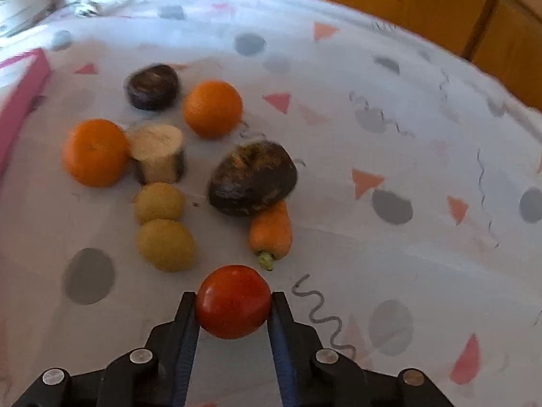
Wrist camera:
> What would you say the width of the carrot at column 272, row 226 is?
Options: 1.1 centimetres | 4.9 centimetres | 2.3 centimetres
2.3 centimetres
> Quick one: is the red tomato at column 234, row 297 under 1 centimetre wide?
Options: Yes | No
No
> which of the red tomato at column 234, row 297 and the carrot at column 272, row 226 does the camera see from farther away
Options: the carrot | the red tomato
the carrot
